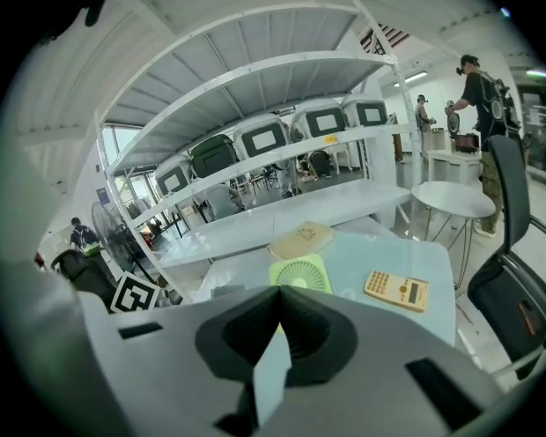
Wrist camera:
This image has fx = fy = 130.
The distance between the lens and the fan at pixel (301, 273) is 28.6 cm.
The estimated depth of the spot at (385, 131) from the camera is 47.5 cm.
In this image, the depth of the spot at (186, 278) is roughly 168.8 cm.
Comparing the spot at (321, 263) and the spot at (219, 135), the more distant object is the spot at (219, 135).
Relative to the camera, the spot at (313, 159) sits at a depth of 298.0 cm.
The camera is separated from the spot at (375, 207) by 64.9 cm.
Seen from the camera, the spot at (379, 186) lies at a depth of 86.7 cm.
Between the spot at (375, 207) and the fan at pixel (301, 273), the distance is 67.1 cm.
